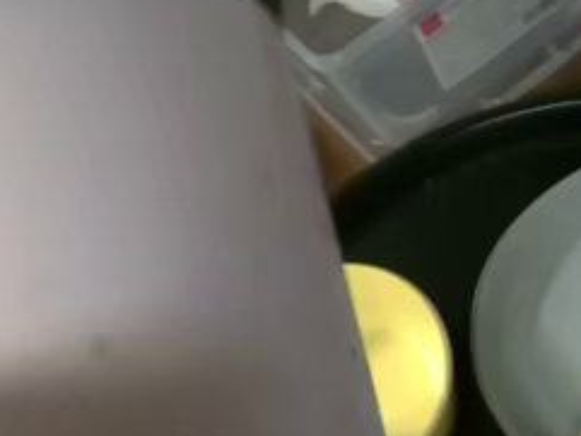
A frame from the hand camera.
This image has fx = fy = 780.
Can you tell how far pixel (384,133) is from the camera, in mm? 500
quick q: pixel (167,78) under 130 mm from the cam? yes
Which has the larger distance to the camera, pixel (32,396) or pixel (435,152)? pixel (435,152)
